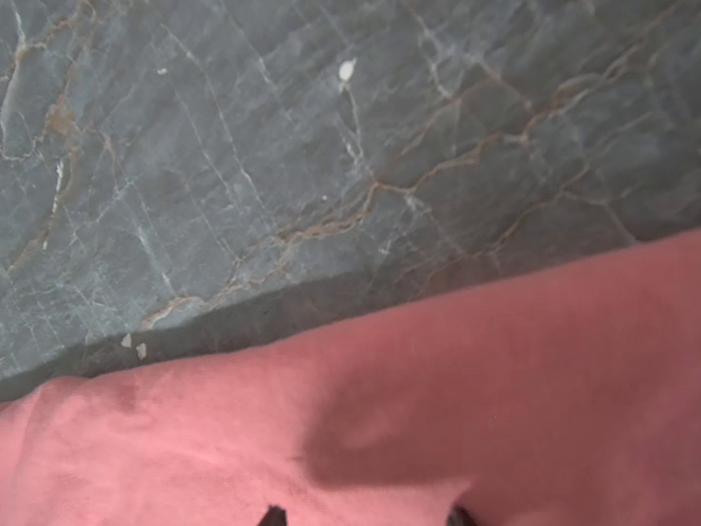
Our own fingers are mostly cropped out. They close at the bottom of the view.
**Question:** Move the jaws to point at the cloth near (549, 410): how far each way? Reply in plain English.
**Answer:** 4.1 cm right and 3.2 cm up should do it.

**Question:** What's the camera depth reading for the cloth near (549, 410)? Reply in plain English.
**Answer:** 8.2 cm or so.

